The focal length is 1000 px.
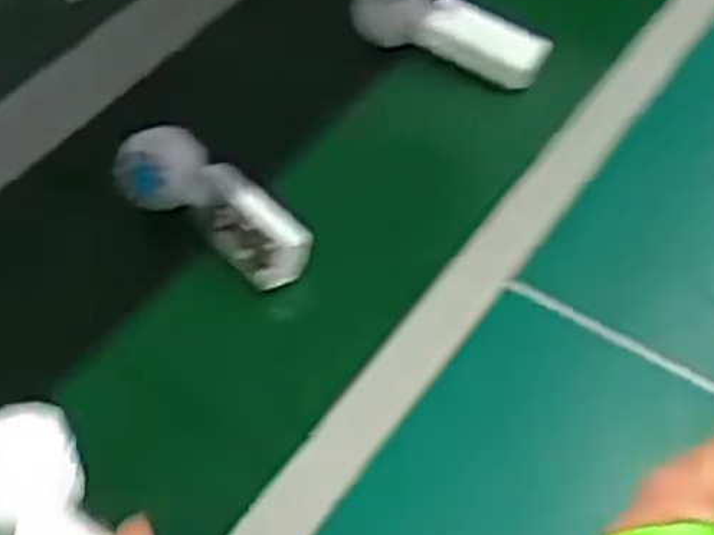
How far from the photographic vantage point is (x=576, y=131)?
0.843 meters

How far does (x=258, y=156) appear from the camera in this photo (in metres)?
0.990

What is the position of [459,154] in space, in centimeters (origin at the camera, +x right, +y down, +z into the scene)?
(9.3, -10.3, 91.4)

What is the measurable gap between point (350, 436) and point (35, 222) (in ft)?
0.943

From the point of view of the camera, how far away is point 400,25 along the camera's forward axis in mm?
902

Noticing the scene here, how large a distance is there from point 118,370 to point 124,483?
3.35 inches

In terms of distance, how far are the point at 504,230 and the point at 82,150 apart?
0.357 m

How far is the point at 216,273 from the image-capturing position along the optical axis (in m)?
0.796

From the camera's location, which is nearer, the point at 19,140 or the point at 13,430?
the point at 13,430

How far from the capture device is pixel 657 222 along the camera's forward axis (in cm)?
87.9

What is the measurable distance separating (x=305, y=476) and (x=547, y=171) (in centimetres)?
32.2

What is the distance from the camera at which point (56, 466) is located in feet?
1.658

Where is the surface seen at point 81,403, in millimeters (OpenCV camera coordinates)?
(-206, 101, 744)

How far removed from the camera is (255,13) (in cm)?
99.7

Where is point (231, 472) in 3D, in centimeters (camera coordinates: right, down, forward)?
(-9.8, 15.9, 78.1)

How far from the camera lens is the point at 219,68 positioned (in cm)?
94.9

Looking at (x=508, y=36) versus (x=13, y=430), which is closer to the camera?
(x=13, y=430)

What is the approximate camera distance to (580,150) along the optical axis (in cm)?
83.7

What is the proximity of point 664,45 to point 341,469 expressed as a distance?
0.512 m

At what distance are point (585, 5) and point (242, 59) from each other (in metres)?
0.357
